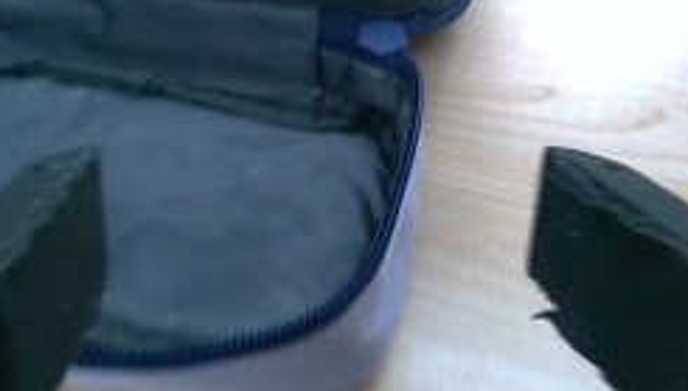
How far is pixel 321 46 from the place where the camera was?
181 millimetres

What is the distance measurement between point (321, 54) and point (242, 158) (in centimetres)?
4.1

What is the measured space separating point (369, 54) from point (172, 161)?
0.071 meters

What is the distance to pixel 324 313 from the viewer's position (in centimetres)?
12.5

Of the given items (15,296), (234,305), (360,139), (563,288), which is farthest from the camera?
(360,139)

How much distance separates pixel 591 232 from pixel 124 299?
0.122 metres

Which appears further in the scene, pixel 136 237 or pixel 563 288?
pixel 136 237

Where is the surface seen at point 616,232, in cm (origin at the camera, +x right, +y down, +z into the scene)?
(3.4, 0.4, 8.1)

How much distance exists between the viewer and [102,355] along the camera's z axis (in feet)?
0.405

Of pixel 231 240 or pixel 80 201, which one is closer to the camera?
pixel 80 201

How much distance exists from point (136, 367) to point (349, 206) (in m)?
0.078

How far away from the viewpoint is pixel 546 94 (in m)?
0.210

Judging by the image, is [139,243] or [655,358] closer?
[655,358]

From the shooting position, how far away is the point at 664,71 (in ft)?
0.699

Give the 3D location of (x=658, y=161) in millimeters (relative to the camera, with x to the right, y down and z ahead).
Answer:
(93, -11, 194)

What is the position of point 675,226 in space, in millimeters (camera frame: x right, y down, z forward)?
(38, 3, 77)

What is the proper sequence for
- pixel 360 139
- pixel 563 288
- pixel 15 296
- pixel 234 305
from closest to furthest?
pixel 15 296, pixel 563 288, pixel 234 305, pixel 360 139

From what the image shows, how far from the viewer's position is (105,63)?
0.207m

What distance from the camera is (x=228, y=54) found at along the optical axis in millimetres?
192

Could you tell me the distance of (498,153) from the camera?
19.8 centimetres

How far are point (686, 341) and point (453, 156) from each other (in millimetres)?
127

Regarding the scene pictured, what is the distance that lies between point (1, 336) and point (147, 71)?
15.7cm

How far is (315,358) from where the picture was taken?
13.3 cm
